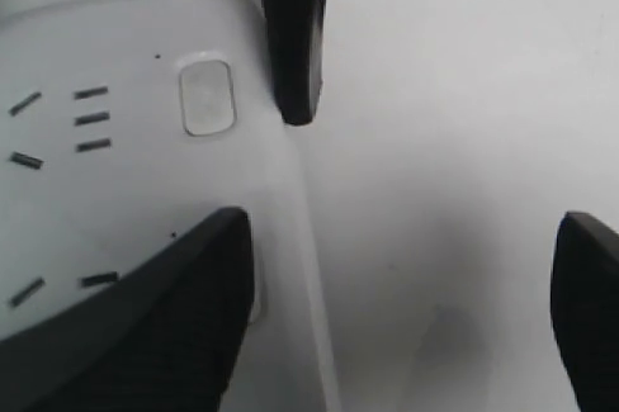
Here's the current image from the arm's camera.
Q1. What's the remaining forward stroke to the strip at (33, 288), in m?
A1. 0.008m

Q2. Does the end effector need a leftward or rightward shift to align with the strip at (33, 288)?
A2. left

